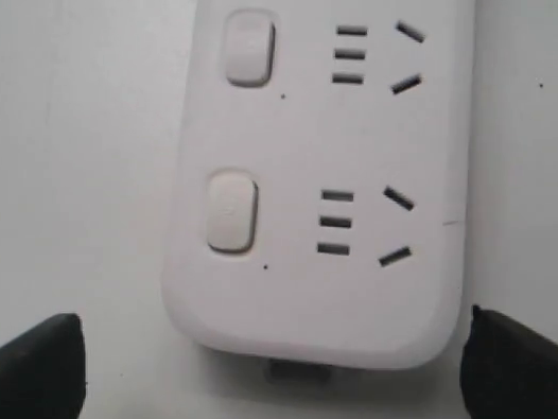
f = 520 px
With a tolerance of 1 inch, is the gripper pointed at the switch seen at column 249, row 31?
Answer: no
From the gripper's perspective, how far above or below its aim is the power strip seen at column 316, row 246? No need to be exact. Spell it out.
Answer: up by one inch
